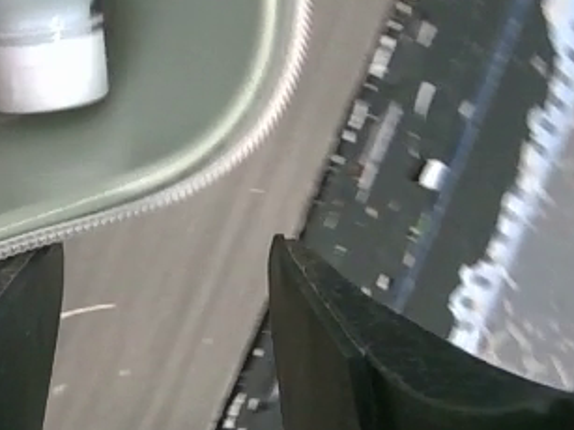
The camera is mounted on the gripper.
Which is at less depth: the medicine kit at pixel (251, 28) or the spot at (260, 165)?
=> the medicine kit at pixel (251, 28)
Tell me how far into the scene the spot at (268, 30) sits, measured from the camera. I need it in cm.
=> 14.4 cm
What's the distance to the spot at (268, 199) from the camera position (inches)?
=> 10.3 in
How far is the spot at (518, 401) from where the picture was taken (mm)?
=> 71 mm
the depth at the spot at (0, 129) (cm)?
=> 17.6 cm
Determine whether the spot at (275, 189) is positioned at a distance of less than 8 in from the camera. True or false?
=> false
